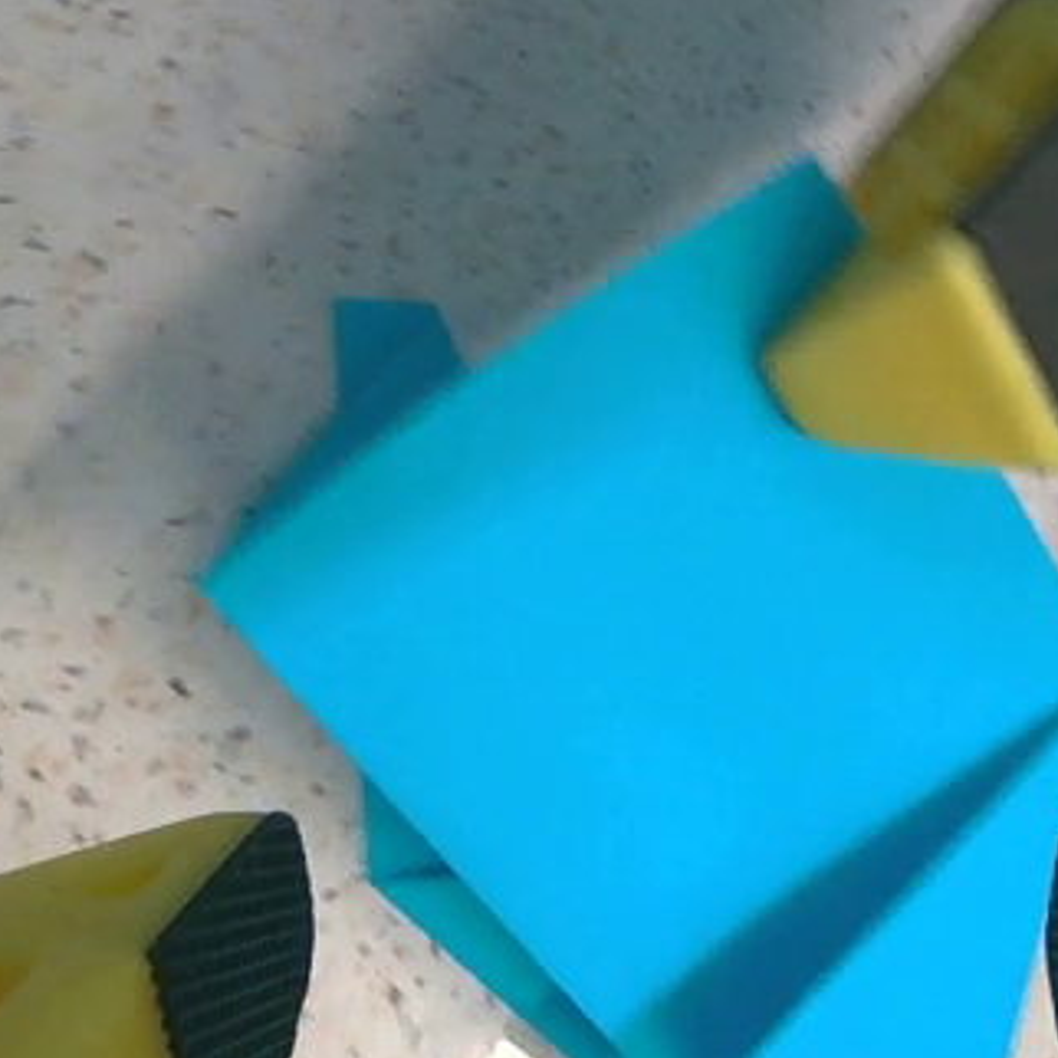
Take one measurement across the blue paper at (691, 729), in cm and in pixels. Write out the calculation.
Actual span: about 11.6 cm
Opposite edges: (394, 899), (1033, 534)
Span in pixels = sqrt((1033 - 394)^2 + (899 - 534)^2) = 736 px
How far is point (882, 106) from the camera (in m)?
0.29
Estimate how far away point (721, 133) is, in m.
0.27
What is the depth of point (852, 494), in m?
0.18
